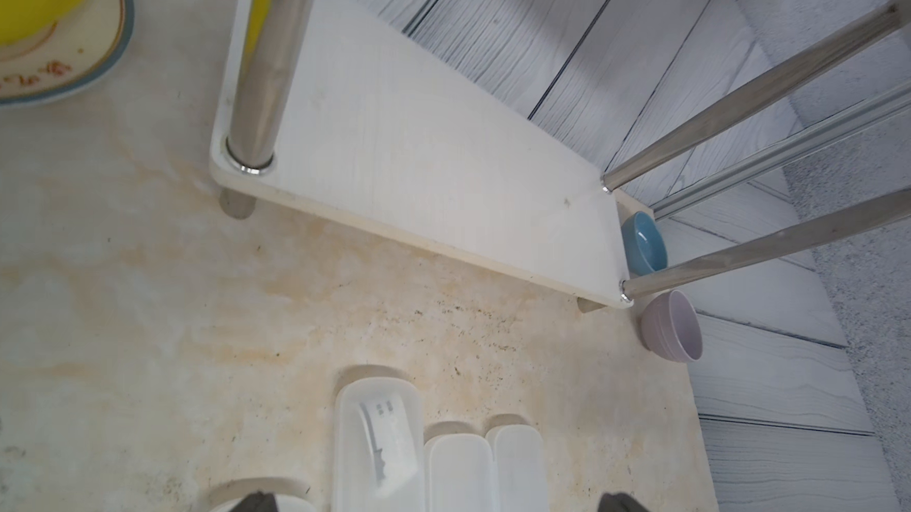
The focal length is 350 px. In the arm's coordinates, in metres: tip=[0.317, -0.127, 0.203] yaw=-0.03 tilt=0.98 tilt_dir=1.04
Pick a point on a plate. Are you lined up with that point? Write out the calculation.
Plate: at (48, 65)
Going straight down, the gripper lands at: (268, 467)
Gap right in the image ≈ -0.162 m
Gap up in the image ≈ 0.219 m
Image right, in the arm's axes = (cos(yaw), sin(yaw)) = (cos(-0.03), sin(-0.03)) = (1.000, -0.030)
Image up, in the arm's axes = (-sin(yaw), cos(yaw)) = (0.030, 1.000)
Move = gap right · image right + gap up · image up = -0.162 · (1.000, -0.030) + 0.219 · (0.030, 1.000) = (-0.155, 0.224) m
Target = tip + move = (0.317, -0.127) + (-0.155, 0.224) = (0.162, 0.097) m
Distance to move = √((-0.155)² + 0.224²) = 0.272 m
Lined up (within 0.02 m)? 0.272 ≥ 0.02, so no
